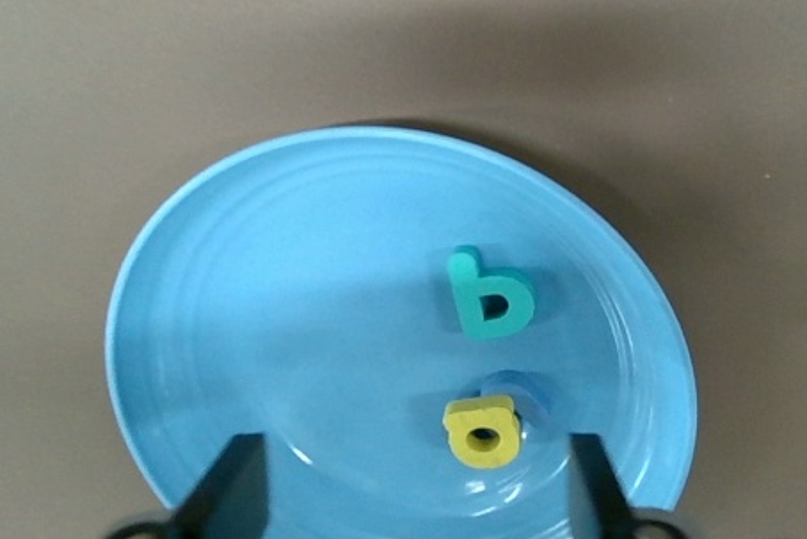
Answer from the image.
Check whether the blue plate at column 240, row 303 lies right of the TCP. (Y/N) N
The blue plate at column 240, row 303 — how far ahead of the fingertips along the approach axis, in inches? 3.0 inches.
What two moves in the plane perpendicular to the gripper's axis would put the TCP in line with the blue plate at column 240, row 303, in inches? Left by 2.6 inches, up by 0.8 inches.
